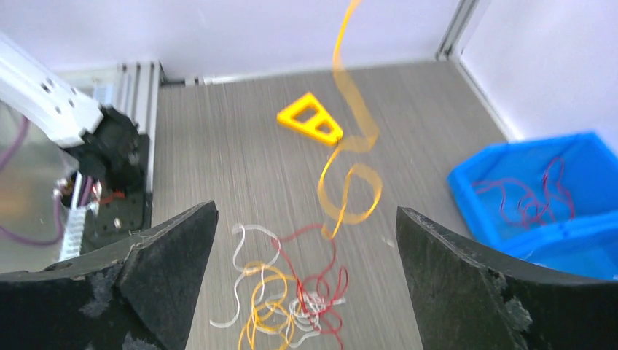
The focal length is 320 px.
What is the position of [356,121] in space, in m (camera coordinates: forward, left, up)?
(0.655, -0.095, 0.113)

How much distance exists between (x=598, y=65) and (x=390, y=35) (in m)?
0.422

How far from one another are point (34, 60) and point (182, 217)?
1.341ft

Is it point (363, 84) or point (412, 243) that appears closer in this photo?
point (412, 243)

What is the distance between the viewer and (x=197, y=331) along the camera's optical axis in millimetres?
431

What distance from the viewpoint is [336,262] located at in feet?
1.620

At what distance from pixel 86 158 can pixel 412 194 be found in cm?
51.4

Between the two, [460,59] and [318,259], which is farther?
[460,59]

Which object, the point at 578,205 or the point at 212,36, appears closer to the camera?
the point at 578,205

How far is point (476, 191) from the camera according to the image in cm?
56.8

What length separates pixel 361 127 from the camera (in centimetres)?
64.8

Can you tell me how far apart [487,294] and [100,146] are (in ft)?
1.578

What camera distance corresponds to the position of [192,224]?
0.123 m

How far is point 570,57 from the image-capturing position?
1.775 feet

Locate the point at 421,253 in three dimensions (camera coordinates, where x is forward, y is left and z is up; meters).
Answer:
(0.115, -0.041, -0.028)

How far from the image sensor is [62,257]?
1.544 feet

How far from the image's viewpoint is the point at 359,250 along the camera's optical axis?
0.507m
